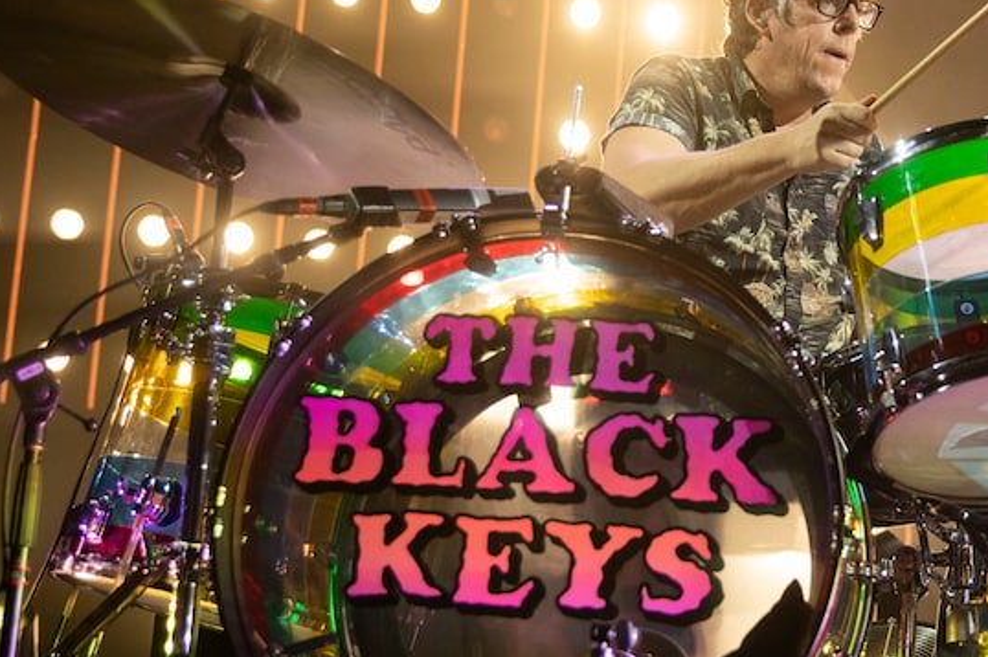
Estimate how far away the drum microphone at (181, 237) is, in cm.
311.3
